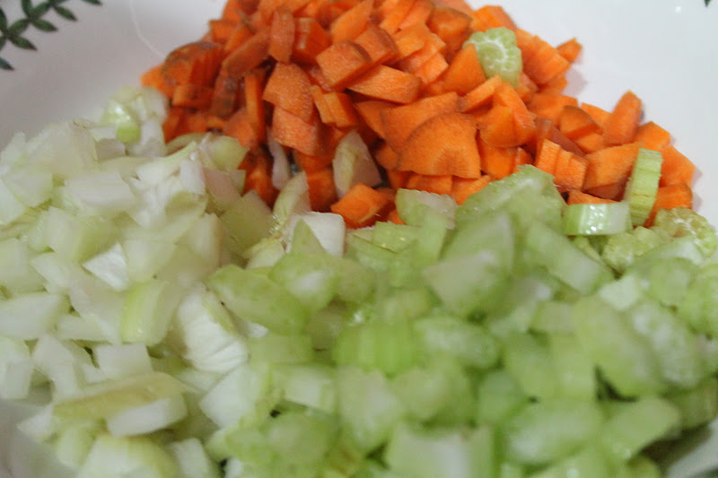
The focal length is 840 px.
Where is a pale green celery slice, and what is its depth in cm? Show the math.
Location: (596, 219)
Endpoints: (564, 221), (630, 217)
Size in pixels = sqrt((630 - 564)^2 + (221 - 217)^2) = 66 px
Actual size: about 1.1 cm
Depth = focal length * actual size / size in pixels = 840 * 1.1 / 66 = 14.0 cm
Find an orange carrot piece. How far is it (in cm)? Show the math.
Location: (442, 147)
Endpoints: (398, 154), (476, 142)
Size in pixels = sqrt((476 - 398)^2 + (154 - 142)^2) = 79 px
Actual size: about 1.5 cm
Depth = focal length * actual size / size in pixels = 840 * 1.5 / 79 = 15.9 cm
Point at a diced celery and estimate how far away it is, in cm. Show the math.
Location: (258, 299)
Endpoints: (212, 274), (304, 324)
Size in pixels = sqrt((304 - 212)^2 + (324 - 274)^2) = 105 px
Actual size: about 1.6 cm
Depth = focal length * actual size / size in pixels = 840 * 1.6 / 105 = 12.8 cm
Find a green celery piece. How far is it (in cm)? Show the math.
Location: (550, 430)
Endpoints: (503, 445), (602, 413)
Size in pixels = sqrt((602 - 503)^2 + (445 - 413)^2) = 104 px
Actual size: about 1.4 cm
Depth = focal length * actual size / size in pixels = 840 * 1.4 / 104 = 11.3 cm
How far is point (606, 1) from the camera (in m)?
0.180
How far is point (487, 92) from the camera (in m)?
0.168
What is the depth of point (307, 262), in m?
0.133
